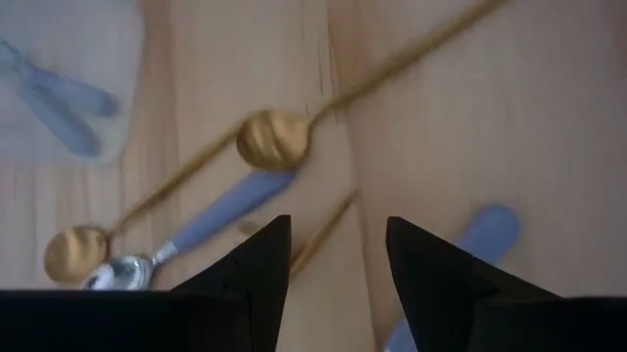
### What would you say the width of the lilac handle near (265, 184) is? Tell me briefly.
It measures about 0.6 inches.

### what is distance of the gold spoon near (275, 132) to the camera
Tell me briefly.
Around 6.7 inches.

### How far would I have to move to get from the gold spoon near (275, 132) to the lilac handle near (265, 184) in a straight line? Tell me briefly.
Straight line: 1.2 inches.

